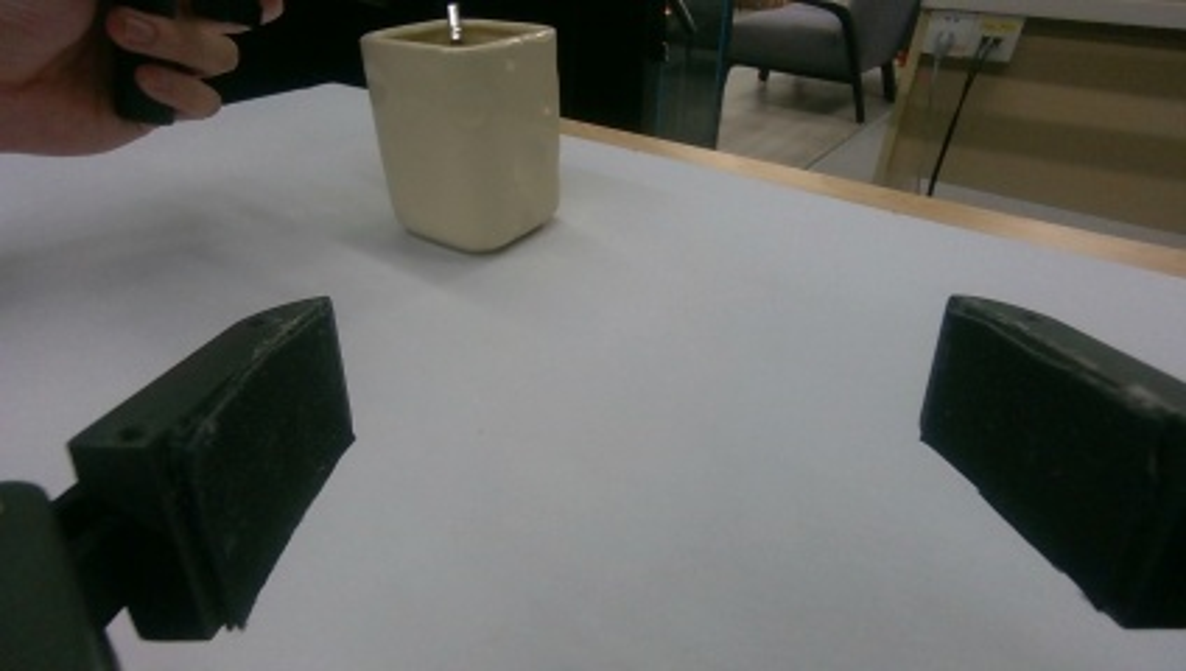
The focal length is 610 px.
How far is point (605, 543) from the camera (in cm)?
18.7
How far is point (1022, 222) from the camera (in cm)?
43.6
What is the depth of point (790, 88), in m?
3.721
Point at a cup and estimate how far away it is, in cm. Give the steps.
Pixel: (462, 96)
Endpoints: (458, 45), (471, 251)
Size in the image = √((471 - 458)² + (251 - 45)²) = 206 px
Physical size ≈ 10.4 cm
Distance = focal length · physical size / size in the image = 610 · 10.4 / 206 = 30.8 cm
